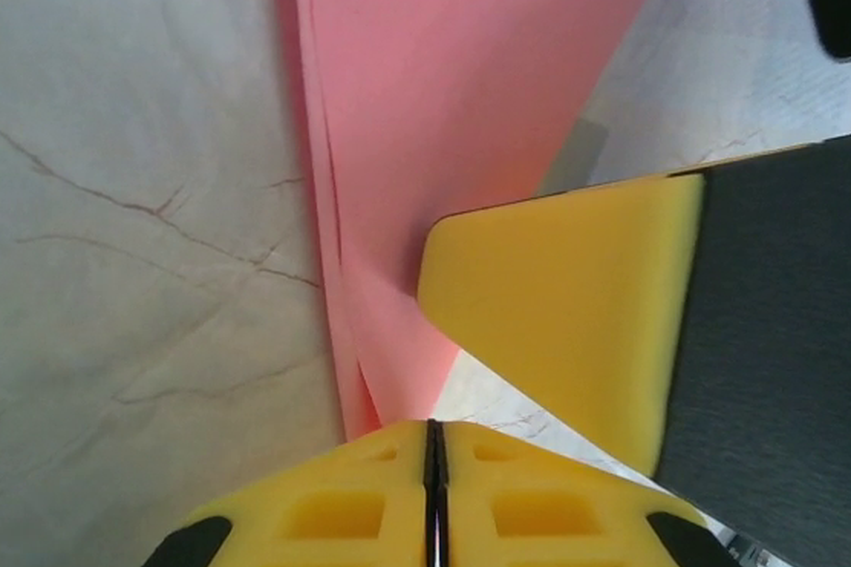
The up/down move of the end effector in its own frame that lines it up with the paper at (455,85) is 51 millimetres up.
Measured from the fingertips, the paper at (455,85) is 56 millimetres away.
